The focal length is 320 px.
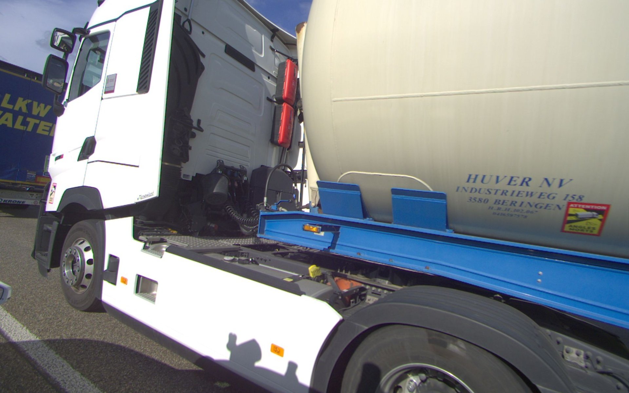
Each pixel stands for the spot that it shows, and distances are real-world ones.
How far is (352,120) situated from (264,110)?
9.19 feet

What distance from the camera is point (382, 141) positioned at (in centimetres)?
199

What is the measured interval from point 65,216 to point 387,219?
3.73m

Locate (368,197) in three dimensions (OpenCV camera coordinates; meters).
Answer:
(0.37, -0.05, 2.28)

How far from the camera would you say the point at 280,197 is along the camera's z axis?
4722 millimetres

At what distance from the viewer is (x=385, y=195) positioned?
7.26 feet

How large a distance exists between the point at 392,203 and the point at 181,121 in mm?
2269

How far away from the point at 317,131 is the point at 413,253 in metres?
1.05

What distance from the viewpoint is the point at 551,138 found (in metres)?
1.53

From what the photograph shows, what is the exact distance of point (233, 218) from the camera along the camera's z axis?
4.63 metres

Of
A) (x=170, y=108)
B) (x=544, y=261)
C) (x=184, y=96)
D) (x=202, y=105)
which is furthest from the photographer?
(x=202, y=105)

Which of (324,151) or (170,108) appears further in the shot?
(170,108)

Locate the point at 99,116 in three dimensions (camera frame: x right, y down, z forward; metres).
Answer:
(-2.33, -0.92, 3.48)

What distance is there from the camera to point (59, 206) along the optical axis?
12.6ft

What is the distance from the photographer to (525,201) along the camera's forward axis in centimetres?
175

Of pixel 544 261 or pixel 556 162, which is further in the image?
pixel 544 261

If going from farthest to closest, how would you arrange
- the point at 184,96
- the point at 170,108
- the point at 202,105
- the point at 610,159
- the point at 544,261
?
the point at 202,105 → the point at 184,96 → the point at 170,108 → the point at 544,261 → the point at 610,159

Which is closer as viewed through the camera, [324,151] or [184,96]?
[324,151]

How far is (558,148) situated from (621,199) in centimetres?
37

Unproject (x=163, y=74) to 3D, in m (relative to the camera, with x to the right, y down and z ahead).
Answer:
(-1.37, -1.13, 2.90)

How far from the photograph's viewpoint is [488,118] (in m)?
1.65

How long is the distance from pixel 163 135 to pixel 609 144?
2978 mm

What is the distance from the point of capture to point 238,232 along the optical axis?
14.0ft
